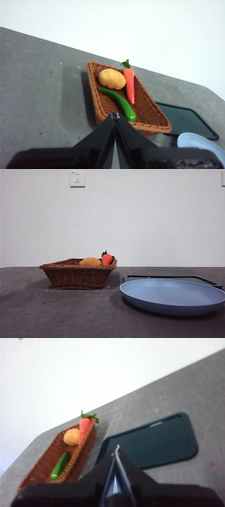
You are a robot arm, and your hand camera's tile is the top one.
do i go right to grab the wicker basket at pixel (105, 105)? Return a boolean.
False
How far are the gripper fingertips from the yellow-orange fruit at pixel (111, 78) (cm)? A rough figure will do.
Approximately 37 cm.
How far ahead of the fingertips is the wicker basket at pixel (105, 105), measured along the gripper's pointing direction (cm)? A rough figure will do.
Approximately 27 cm.
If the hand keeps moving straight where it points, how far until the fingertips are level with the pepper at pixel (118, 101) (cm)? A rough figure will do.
Approximately 29 cm.
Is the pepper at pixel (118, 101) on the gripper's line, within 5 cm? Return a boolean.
False
